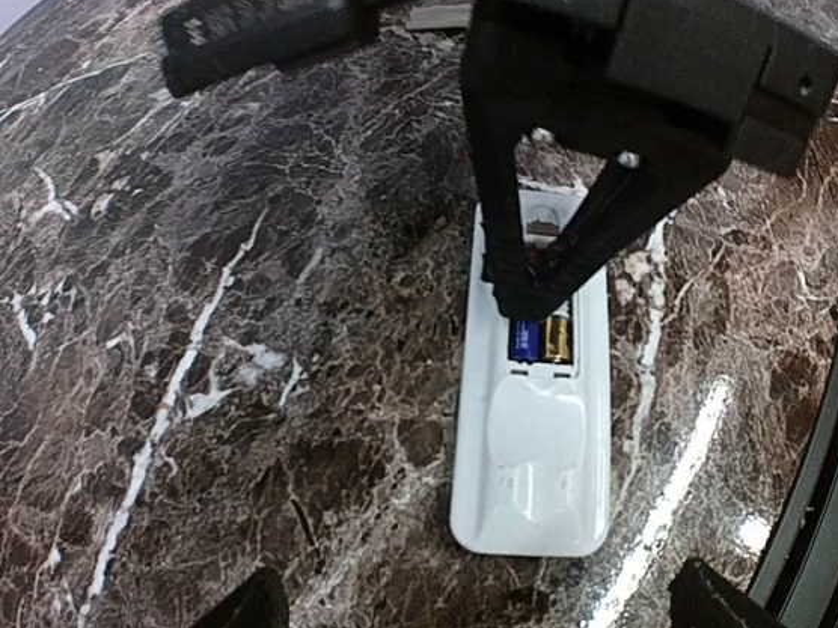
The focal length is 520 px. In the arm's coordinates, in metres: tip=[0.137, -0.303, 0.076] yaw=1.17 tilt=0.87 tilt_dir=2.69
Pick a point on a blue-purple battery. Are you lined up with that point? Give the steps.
Blue-purple battery: at (523, 332)
Spot straight below the gripper: (470, 582)
Gap right in the picture ≈ 0.018 m
Gap up in the picture ≈ 0.078 m
Picture right, in the arm's axes = (cos(yaw), sin(yaw)) = (cos(1.17), sin(1.17)) = (0.390, 0.921)
Picture up, in the arm's axes = (-sin(yaw), cos(yaw)) = (-0.921, 0.390)
Move = gap right × picture right + gap up × picture up = 0.018 × (0.390, 0.921) + 0.078 × (-0.921, 0.390) = (-0.065, 0.047) m
Target = tip + move = (0.137, -0.303) + (-0.065, 0.047) = (0.072, -0.256) m
Distance to move = √((-0.065)² + 0.047²) = 0.080 m
Lined up (within 0.02 m)? 0.080 ≥ 0.02, so no
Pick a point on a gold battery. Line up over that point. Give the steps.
Gold battery: at (558, 339)
Spot straight below the gripper: (470, 582)
Gap right in the picture ≈ 0.029 m
Gap up in the picture ≈ 0.075 m
Picture right, in the arm's axes = (cos(yaw), sin(yaw)) = (cos(1.17), sin(1.17)) = (0.390, 0.921)
Picture up, in the arm's axes = (-sin(yaw), cos(yaw)) = (-0.921, 0.390)
Move = gap right × picture right + gap up × picture up = 0.029 × (0.390, 0.921) + 0.075 × (-0.921, 0.390) = (-0.058, 0.056) m
Target = tip + move = (0.137, -0.303) + (-0.058, 0.056) = (0.079, -0.247) m
Distance to move = √((-0.058)² + 0.056²) = 0.081 m
Already lined up (within 0.02 m)? 0.081 ≥ 0.02, so no
